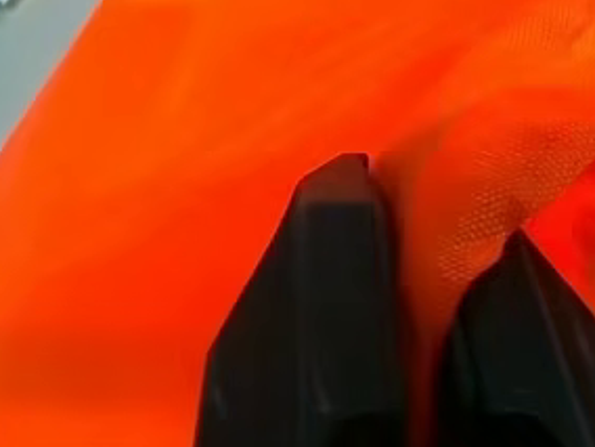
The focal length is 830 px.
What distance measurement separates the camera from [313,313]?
6.5 centimetres

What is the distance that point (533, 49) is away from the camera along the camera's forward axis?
2.98 inches

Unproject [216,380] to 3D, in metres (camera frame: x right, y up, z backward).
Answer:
(-0.006, -0.012, -0.065)

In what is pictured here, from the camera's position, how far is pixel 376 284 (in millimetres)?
66

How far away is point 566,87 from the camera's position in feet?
0.237

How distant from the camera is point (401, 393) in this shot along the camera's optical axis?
6.2 centimetres

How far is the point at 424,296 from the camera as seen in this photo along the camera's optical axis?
68 millimetres

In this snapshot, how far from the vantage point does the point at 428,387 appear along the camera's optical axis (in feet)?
0.223

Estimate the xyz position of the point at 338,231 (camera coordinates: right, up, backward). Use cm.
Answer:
(0.3, -0.1, -6.9)

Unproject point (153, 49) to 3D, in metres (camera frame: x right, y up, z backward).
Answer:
(-0.034, 0.042, -0.195)

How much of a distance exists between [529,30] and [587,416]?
3.6 cm

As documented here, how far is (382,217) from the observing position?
70 mm

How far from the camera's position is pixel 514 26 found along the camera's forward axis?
0.261ft

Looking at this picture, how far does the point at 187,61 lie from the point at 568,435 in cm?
14.2

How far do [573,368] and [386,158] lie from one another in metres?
0.024
